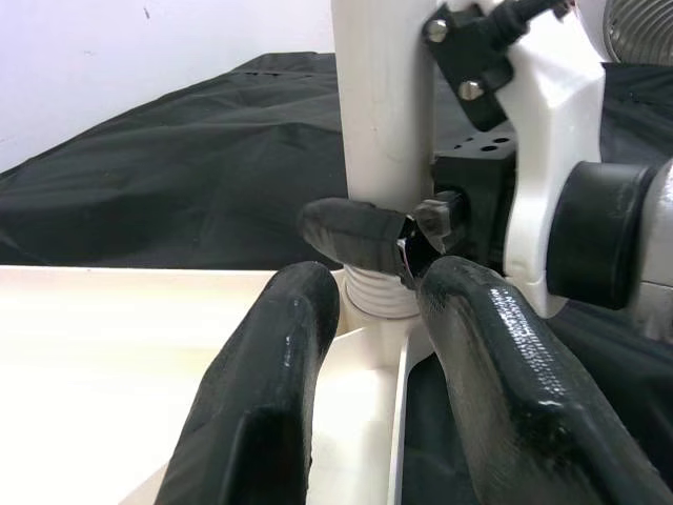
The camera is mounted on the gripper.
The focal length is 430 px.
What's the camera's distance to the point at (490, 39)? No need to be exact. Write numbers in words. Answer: One hundred twenty millimetres
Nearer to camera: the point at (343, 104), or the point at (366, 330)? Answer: The point at (343, 104)
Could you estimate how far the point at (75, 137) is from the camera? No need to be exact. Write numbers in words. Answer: Four hundred seventy millimetres
